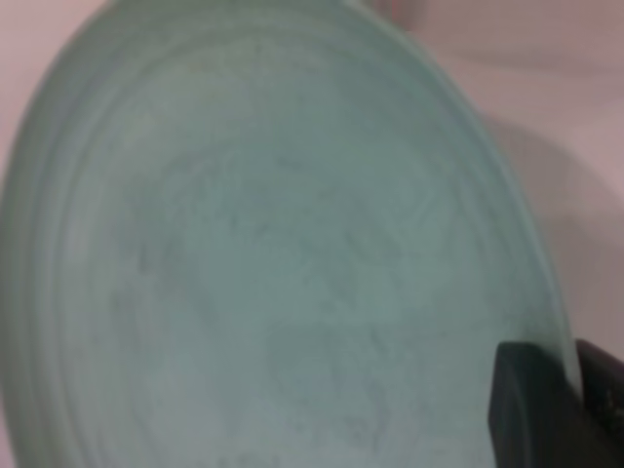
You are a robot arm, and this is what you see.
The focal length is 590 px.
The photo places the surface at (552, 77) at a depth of 241mm.
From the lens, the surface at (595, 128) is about 230mm away.
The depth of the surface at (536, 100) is 243mm.
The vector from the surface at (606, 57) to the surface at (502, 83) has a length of 40mm.
